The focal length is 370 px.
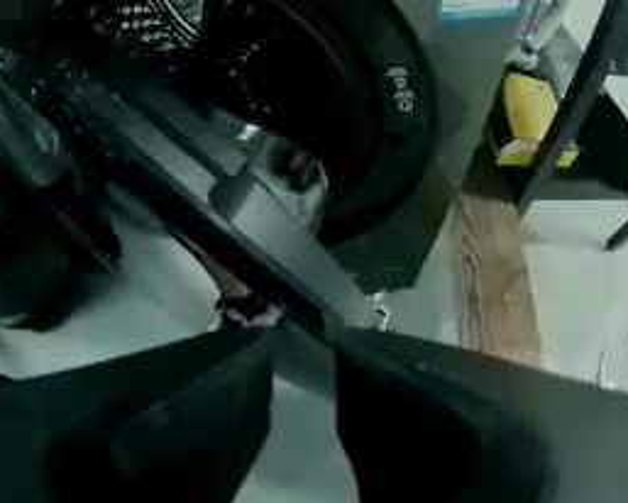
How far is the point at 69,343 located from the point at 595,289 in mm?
1410

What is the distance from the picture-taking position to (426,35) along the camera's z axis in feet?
0.739

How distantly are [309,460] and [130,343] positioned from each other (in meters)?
0.439

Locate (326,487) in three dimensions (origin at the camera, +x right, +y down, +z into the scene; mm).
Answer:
(22, 408, 617)

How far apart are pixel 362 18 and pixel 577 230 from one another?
1186mm

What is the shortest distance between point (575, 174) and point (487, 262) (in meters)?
0.322

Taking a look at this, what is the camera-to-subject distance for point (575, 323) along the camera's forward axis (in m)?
0.960

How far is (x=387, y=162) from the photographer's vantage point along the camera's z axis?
14.83 inches

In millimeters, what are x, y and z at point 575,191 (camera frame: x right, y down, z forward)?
(634, -114, 784)

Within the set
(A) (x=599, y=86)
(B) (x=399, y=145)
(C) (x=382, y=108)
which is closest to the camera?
(C) (x=382, y=108)

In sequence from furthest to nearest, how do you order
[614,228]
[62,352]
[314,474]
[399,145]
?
[614,228]
[62,352]
[314,474]
[399,145]

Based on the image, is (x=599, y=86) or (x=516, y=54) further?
(x=516, y=54)

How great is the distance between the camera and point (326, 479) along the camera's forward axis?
62.2 centimetres

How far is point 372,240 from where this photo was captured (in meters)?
0.533

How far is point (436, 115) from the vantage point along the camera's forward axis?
0.302m

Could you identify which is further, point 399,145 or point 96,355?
point 96,355

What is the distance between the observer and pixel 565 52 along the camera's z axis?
3.176ft

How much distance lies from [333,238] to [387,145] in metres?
0.203

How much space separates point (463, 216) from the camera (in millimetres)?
811

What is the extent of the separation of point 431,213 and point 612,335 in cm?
90.2

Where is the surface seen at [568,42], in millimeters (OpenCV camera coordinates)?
(909, -674, 996)

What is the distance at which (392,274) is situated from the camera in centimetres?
65.3

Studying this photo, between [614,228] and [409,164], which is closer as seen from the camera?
[409,164]
